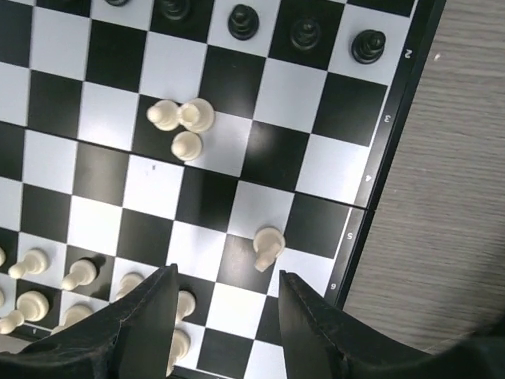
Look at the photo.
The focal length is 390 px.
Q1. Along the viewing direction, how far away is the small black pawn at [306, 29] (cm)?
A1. Approximately 17.8 centimetres

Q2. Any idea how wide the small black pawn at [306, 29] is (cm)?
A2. Approximately 1.4 centimetres

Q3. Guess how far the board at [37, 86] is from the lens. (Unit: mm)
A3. Approximately 215 millimetres

